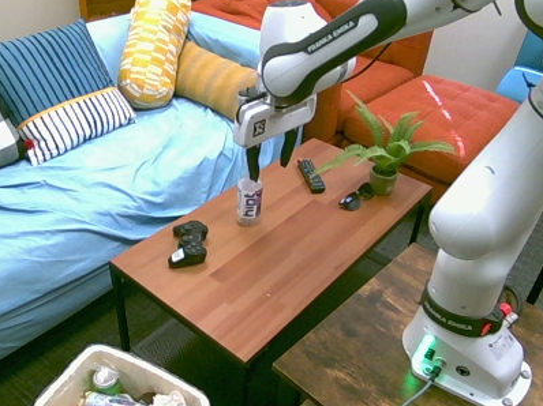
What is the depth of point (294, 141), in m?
1.118
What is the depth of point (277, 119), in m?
1.036
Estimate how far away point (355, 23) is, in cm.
74.7
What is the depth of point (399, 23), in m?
0.722
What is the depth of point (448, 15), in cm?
71.7
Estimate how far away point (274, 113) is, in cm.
102.6
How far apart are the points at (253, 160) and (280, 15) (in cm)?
28.4
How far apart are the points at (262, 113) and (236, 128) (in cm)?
5.5
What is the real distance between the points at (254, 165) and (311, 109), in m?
0.164
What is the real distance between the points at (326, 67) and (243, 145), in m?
0.255
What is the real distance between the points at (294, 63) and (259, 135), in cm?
22.0
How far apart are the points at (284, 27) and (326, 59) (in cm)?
15.5
